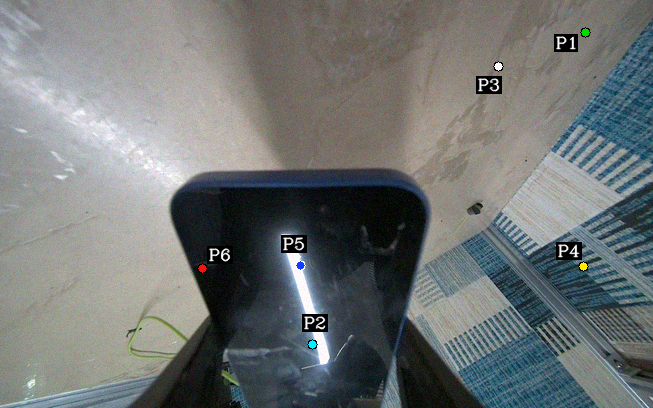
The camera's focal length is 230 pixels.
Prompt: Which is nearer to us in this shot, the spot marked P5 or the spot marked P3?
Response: spot marked P5

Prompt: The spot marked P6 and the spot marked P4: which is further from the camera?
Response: spot marked P4

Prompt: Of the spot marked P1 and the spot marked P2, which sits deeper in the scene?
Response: spot marked P1

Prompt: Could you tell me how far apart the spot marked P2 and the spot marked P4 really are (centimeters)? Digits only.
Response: 66

